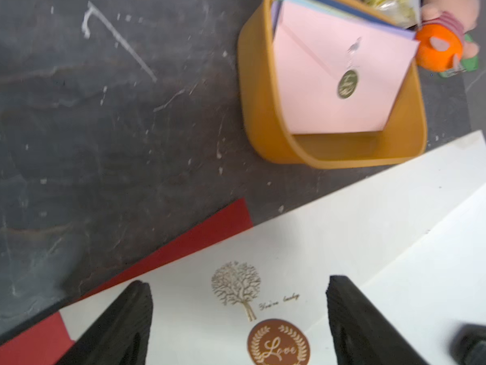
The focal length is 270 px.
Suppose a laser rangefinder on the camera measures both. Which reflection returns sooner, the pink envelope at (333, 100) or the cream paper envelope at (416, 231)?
the cream paper envelope
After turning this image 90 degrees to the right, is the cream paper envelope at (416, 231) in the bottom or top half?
bottom
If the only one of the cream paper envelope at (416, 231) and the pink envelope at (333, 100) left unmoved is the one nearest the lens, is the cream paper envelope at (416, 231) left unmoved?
yes
